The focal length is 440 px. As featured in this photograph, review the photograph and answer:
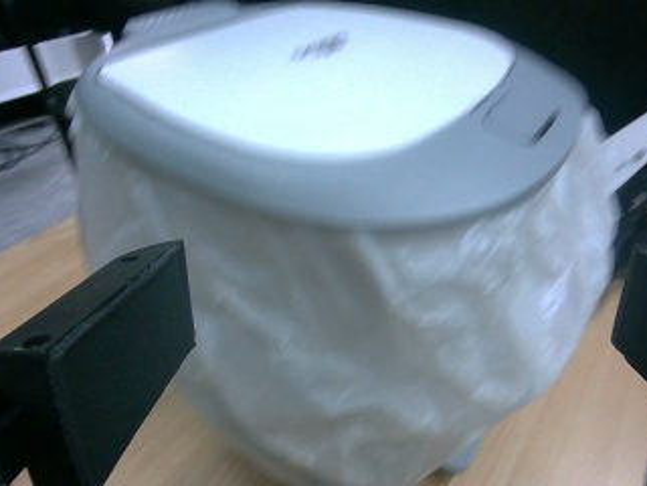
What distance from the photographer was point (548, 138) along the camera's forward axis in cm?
15.5

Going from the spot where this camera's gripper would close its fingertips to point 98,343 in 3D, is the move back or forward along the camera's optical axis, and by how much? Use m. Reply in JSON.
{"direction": "back", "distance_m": 0.048}

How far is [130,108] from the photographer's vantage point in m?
0.166

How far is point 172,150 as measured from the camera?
148 mm

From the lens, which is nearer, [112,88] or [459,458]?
[112,88]

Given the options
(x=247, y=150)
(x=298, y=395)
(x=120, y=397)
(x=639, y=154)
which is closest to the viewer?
(x=120, y=397)

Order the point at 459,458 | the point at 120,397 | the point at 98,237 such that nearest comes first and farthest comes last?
the point at 120,397 → the point at 98,237 → the point at 459,458

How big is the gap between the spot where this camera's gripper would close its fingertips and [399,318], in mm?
34

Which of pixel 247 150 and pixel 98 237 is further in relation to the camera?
pixel 98 237

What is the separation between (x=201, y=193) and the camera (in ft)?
0.486

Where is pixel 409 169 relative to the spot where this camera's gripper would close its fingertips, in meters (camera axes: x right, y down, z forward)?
(0.008, -0.031, 0.024)

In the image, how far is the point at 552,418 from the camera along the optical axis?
1.047ft

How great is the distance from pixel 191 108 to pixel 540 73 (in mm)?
156

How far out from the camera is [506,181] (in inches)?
5.42

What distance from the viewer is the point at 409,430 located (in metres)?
0.164

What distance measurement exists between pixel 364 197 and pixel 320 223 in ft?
0.051

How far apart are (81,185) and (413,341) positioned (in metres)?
0.151

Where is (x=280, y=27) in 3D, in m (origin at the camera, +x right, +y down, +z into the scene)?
(-0.022, -0.114, 0.235)

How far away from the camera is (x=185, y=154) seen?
14.6cm

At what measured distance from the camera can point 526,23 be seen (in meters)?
1.218

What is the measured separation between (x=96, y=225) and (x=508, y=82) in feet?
0.619

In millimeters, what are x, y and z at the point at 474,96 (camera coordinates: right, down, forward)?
(61, -59, 173)

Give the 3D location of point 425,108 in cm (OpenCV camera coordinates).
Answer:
(3.9, -5.1, 16.5)

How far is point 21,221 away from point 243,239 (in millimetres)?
1696

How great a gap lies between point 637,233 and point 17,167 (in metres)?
2.059

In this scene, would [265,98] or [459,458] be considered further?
[459,458]

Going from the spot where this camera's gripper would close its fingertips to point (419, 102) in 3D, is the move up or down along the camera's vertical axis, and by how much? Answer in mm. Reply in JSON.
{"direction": "up", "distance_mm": 62}
